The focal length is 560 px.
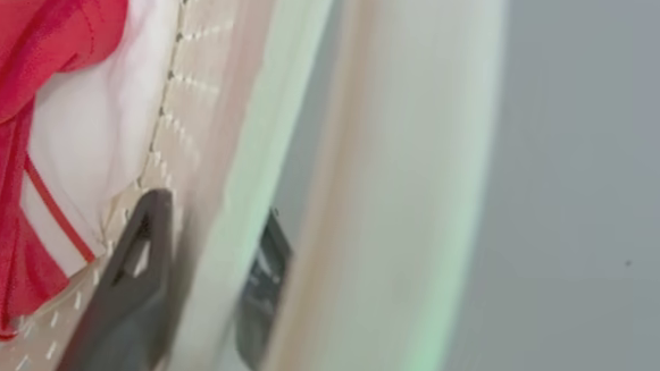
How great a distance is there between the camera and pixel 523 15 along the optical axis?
0.239 metres

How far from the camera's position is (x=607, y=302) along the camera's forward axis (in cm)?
26.4

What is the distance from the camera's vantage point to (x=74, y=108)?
179 millimetres

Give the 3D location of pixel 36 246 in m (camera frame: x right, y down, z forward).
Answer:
(-0.100, 0.022, 0.178)

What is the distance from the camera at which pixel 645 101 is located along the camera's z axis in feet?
0.855

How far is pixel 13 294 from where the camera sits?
175 mm

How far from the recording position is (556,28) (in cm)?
24.4

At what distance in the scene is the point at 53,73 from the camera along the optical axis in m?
0.172

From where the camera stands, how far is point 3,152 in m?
0.170

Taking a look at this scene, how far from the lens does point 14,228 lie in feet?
0.572
